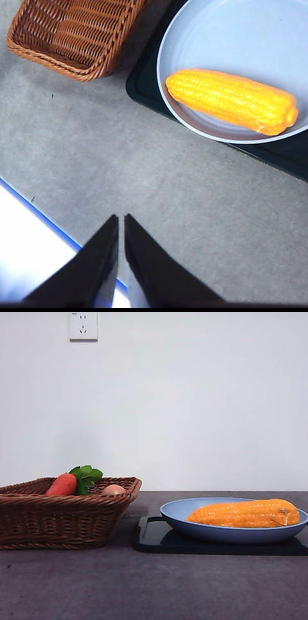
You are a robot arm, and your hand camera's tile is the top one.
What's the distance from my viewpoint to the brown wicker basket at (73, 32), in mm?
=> 432 mm
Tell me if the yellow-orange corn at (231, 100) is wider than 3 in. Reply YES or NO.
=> NO
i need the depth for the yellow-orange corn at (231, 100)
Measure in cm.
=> 27.7 cm
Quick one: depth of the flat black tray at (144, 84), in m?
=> 0.372 m
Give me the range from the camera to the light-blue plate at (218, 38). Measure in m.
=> 0.340 m
